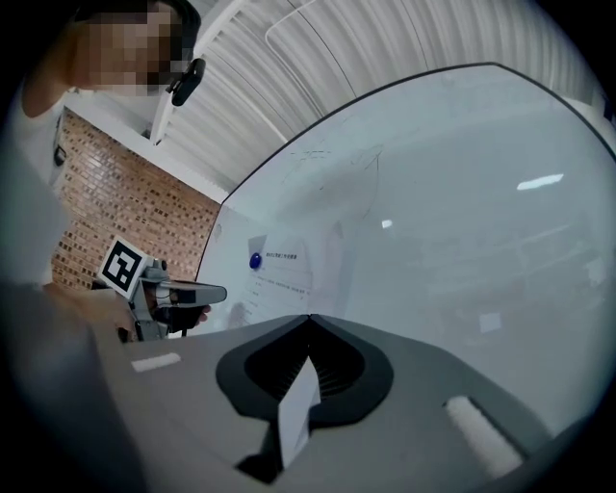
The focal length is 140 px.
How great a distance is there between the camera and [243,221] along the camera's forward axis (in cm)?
36.2

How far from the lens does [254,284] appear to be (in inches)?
8.72

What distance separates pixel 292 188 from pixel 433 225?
23.1cm

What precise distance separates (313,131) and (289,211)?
0.846 feet

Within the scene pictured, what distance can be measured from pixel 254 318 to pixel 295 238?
0.13 m

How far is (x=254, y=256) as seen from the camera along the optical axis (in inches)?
9.51

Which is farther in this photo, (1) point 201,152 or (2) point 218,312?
(1) point 201,152

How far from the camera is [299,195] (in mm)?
233

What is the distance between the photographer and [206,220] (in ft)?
5.87

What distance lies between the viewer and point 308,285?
6.07 inches

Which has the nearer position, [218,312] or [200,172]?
[218,312]

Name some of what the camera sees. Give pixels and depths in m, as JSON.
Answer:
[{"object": "sheet", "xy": [282, 273], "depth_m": 0.188}]

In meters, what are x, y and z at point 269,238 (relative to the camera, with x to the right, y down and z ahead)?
(-0.066, -0.013, 0.242)

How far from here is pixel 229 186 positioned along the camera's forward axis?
2082mm

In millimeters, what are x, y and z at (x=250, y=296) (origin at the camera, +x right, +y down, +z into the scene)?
(-93, 81, 218)

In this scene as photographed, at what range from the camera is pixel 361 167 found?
0.17 meters

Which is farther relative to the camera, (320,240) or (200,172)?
(200,172)

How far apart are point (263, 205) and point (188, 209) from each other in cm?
207.4
